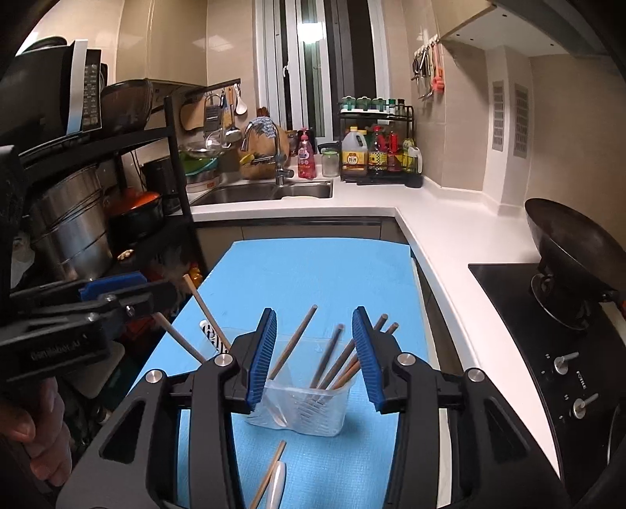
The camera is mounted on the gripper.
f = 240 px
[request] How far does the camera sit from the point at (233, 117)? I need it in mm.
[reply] 1186mm.
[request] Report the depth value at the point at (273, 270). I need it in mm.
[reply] 601mm.
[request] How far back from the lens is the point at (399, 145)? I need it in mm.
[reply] 1114mm.
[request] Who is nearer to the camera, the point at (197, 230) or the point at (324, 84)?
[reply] The point at (197, 230).
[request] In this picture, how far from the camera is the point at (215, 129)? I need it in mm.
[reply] 1215mm.
